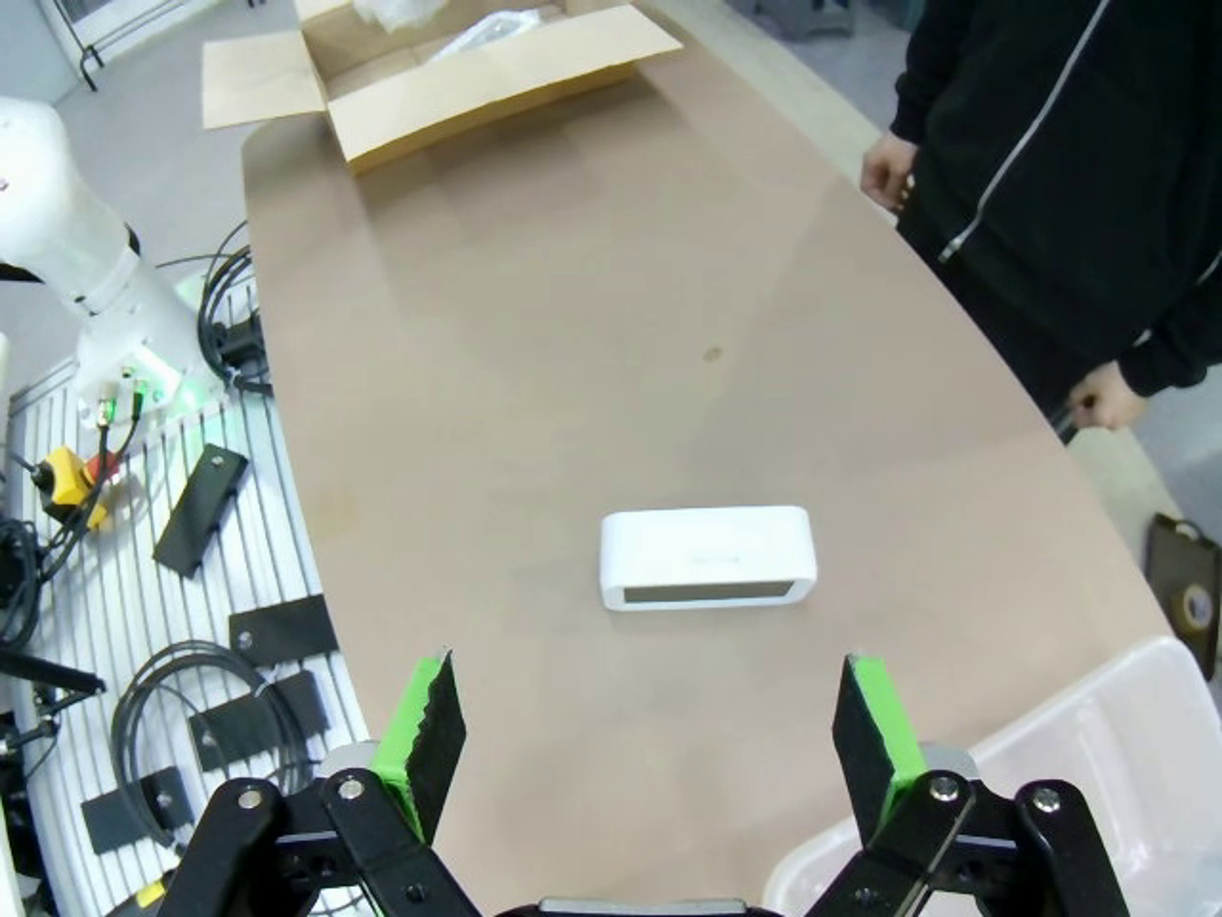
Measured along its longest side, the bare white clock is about 0.133 meters.
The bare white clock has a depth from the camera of 0.413 meters.
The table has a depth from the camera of 0.574 meters.
